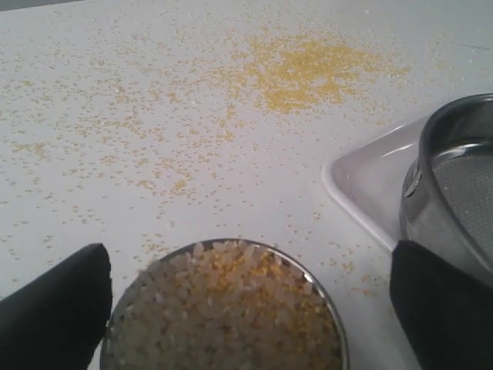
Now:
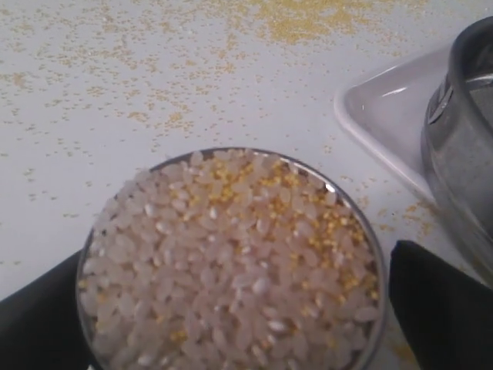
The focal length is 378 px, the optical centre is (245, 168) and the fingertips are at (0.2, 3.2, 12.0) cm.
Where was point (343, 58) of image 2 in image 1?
[332, 127]
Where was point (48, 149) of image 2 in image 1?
[64, 216]
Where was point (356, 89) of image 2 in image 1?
[342, 160]
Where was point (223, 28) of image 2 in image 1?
[223, 99]
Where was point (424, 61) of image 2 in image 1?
[404, 132]
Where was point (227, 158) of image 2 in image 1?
[223, 249]
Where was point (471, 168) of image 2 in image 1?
[437, 245]
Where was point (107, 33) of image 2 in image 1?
[119, 104]
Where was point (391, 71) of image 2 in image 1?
[374, 141]
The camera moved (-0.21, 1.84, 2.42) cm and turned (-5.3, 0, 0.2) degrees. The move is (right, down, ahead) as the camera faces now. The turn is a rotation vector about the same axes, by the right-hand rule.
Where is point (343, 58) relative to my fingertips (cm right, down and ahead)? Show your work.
Same point in image 1: (332, 127)
Lens distortion: small
Corrected for the turn = (332, 127) rotated by (5.3, 0, -0.2) degrees = (333, 91)
Shift in y = 91 - 58 = 33 px
Pixels from centre = 91 - 168 = -77 px
Depth = (focal length * move down - pixels from centre * move ahead) / shift = (378 * 1.84 - (-77) * 2.42) / 33 = (695.52 - (-186.34)) / 33 = 881.86 / 33 = 26.7 cm
Right of the camera = (x - centre x) * depth / focal length = (343 - 245) * 26.7 / 378 = 6.9 cm
Down from the camera = (y - centre y) * depth / focal length = (58 - 168) * 26.7 / 378 = -7.8 cm
Offset = (right, down, depth) - fingertips = (6.9, -7.8, 26.7) - (0.2, 3.2, 12.0) = (6.7, -11.0, 14.7) cm
Between the fingers? no
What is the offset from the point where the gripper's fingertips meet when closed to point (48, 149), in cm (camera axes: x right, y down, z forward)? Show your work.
Same point in image 1: (64, 216)
Lens distortion: small
Corrected for the turn = (64, 216) rotated by (5.3, 0, -0.2) degrees = (65, 181)
Shift in y = 181 - 149 = 32 px
Pixels from centre = 181 - 168 = 13 px
Depth = (focal length * move down - pixels from centre * move ahead) / shift = (378 * 1.84 - 13 * 2.42) / 32 = (695.52 - 31.46) / 32 = 664.06 / 32 = 20.8 cm
Right of the camera = (x - centre x) * depth / focal length = (48 - 245) * 20.8 / 378 = -10.8 cm
Down from the camera = (y - centre y) * depth / focal length = (149 - 168) * 20.8 / 378 = -1.0 cm
Offset = (right, down, depth) - fingertips = (-10.8, -1.0, 20.8) - (0.2, 3.2, 12.0) = (-11.0, -4.2, 8.8) cm
Between the fingers? no
